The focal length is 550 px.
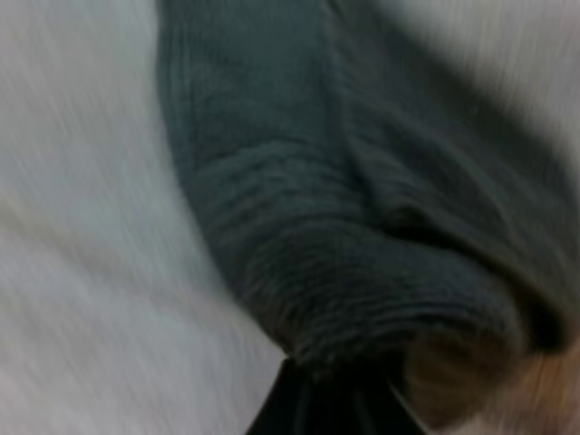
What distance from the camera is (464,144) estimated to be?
0.274m

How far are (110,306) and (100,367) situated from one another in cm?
3.3

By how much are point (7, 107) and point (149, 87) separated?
3.39 inches

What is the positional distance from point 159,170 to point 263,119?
0.234 ft

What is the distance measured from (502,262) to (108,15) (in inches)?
9.97

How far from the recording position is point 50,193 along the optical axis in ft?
1.028

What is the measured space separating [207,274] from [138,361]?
0.060 m

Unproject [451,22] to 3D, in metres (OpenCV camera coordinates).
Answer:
(0.078, -0.102, 0.279)

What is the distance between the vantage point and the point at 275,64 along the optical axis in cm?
27.8

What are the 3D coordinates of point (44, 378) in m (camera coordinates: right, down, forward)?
(-0.138, 0.084, 0.305)

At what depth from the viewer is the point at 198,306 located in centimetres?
30.0

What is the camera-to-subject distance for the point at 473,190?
0.270 m

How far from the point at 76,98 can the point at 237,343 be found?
16.7cm

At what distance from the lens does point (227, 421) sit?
29.5 centimetres

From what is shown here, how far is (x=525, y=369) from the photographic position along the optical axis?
0.259 metres

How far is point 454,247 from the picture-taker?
10.27 inches

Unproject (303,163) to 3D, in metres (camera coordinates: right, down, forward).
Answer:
(0.003, -0.031, 0.271)

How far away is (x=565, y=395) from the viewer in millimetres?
266
